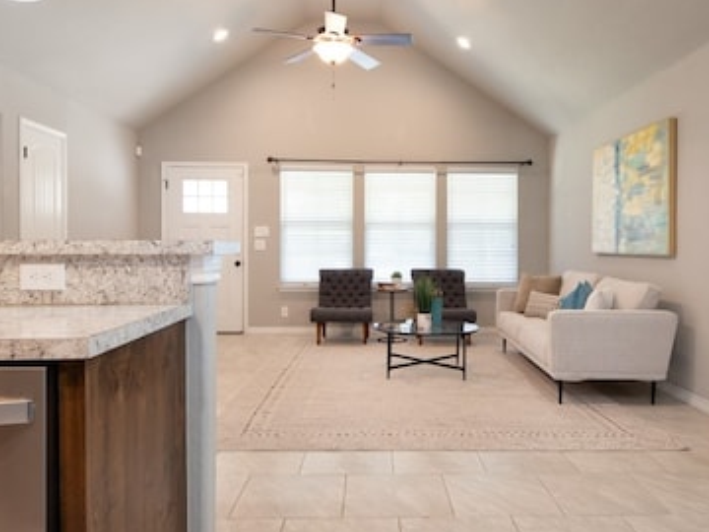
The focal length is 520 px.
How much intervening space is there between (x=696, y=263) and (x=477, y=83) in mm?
3758

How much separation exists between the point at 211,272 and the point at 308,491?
4.34ft

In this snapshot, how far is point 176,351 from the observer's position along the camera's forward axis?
161 cm

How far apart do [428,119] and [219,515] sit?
17.5 ft

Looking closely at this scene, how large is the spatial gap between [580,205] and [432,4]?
2.61 metres

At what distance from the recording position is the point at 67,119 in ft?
17.0

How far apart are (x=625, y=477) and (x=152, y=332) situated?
2.37 metres

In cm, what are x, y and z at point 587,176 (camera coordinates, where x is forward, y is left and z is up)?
(521, -245, 94)

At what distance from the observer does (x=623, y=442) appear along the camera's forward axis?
2975mm

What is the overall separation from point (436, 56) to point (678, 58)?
328cm

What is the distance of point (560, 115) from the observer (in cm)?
561

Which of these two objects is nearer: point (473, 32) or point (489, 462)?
point (489, 462)

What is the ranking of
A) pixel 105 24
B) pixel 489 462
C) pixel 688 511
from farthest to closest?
pixel 105 24 > pixel 489 462 > pixel 688 511

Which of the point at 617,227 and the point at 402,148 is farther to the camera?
the point at 402,148

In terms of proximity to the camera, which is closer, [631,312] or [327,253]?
[631,312]

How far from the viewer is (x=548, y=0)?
149 inches

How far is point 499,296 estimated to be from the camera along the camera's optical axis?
5.65m

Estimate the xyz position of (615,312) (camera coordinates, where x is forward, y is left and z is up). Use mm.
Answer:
(3602, -1878, -323)

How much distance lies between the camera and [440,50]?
20.0ft

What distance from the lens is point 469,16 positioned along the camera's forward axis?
187 inches

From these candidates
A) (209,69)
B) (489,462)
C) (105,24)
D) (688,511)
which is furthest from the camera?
(209,69)

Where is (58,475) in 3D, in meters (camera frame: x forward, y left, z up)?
(1.10, 0.57, -0.41)

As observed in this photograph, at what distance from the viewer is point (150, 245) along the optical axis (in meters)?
1.57
